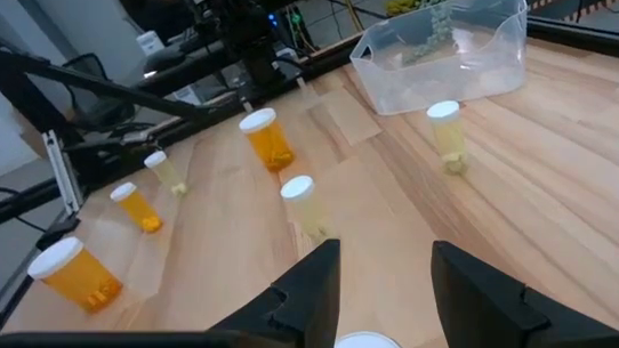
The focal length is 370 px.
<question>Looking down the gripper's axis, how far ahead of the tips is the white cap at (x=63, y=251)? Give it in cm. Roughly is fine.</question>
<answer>20 centimetres</answer>
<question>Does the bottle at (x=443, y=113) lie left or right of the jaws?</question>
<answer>right</answer>
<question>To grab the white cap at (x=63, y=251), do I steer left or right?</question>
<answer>left</answer>
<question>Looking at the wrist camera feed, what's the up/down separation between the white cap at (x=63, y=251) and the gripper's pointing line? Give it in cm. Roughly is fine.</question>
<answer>11 centimetres down</answer>
